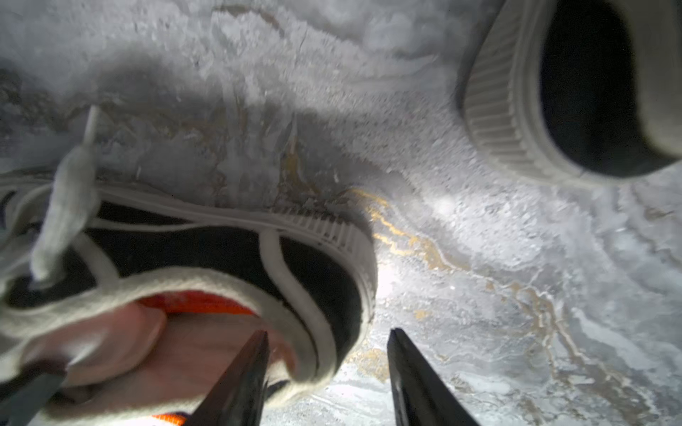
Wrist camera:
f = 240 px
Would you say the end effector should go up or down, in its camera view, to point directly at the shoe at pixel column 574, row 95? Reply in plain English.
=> To aim directly at the shoe at pixel column 574, row 95, the end effector must shift, in its own camera frame, up.
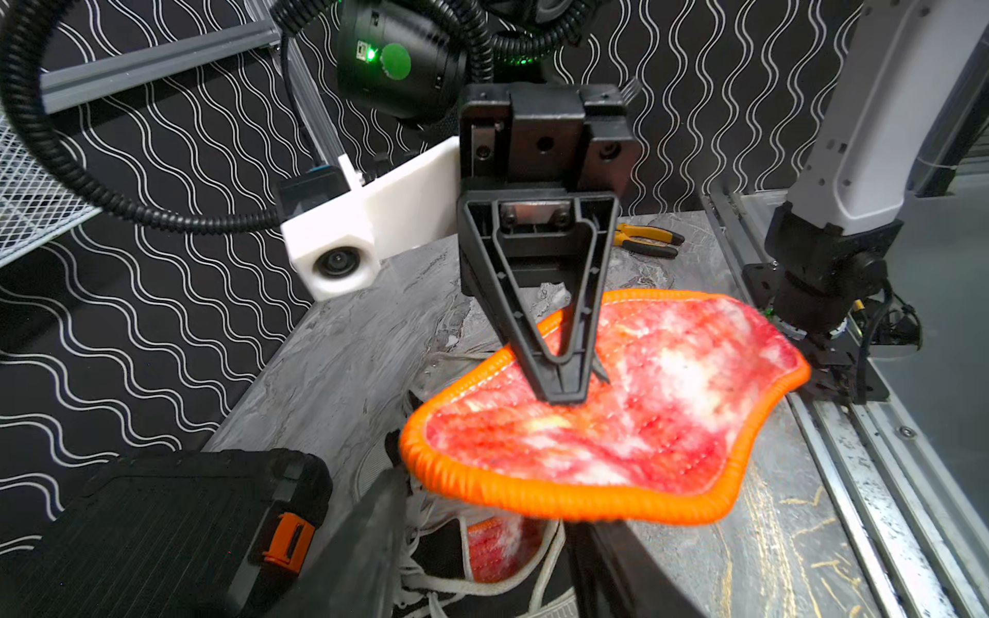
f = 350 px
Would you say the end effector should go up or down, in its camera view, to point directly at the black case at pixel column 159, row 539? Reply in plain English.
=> To aim directly at the black case, the end effector must shift, in its own camera frame, down.
